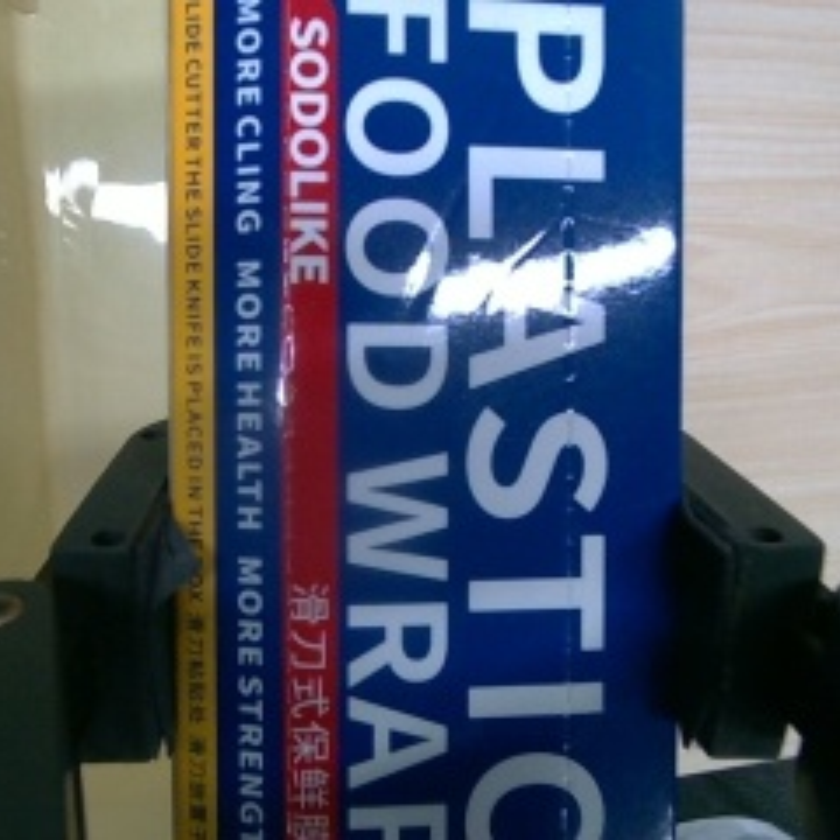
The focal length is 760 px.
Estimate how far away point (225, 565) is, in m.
0.080
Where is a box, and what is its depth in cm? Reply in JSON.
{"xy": [425, 148], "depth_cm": 8.0}
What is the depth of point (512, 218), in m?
0.080
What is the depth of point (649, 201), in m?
0.081
